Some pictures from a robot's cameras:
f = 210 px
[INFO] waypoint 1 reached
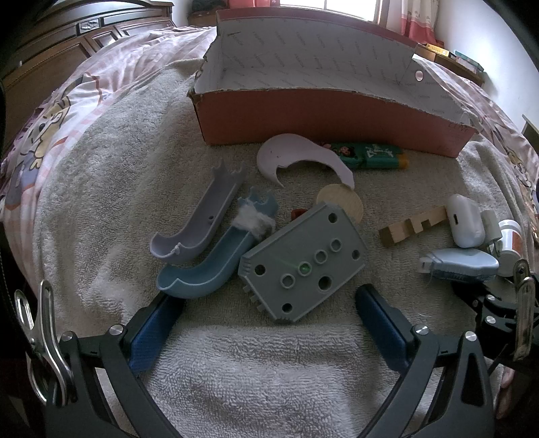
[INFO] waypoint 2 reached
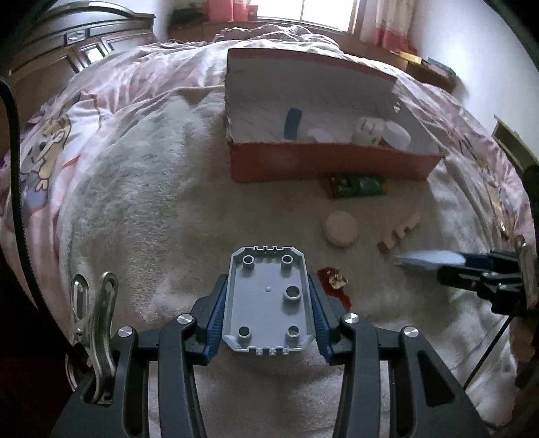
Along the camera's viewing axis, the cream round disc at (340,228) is 0.17 m out.
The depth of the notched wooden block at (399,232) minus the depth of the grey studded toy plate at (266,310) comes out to 0.07 m.
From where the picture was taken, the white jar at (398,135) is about 0.20 m away.
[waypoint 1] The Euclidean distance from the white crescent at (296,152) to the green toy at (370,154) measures 0.06 m.
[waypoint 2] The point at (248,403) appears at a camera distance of 0.09 m.
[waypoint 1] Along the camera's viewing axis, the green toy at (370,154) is 0.13 m out.
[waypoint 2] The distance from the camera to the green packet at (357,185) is 0.20 m.
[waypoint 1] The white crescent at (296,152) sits 0.13 m from the camera.
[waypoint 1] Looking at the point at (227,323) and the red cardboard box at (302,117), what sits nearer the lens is the point at (227,323).
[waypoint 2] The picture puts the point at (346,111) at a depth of 0.29 m.
